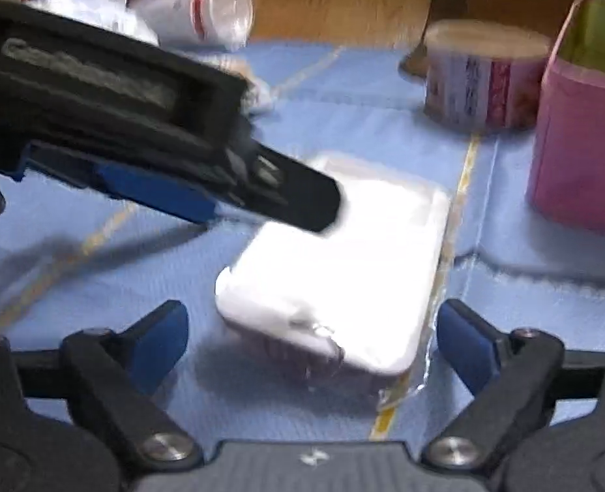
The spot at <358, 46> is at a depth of 49.0 cm.
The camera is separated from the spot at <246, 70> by 35.5 cm.
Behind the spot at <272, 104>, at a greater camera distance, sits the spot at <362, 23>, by 19.7 cm.
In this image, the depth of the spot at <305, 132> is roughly 30.0 cm.
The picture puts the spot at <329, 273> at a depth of 14.5 cm.
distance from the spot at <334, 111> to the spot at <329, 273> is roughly 20.7 cm
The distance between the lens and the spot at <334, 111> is 32.5 cm.
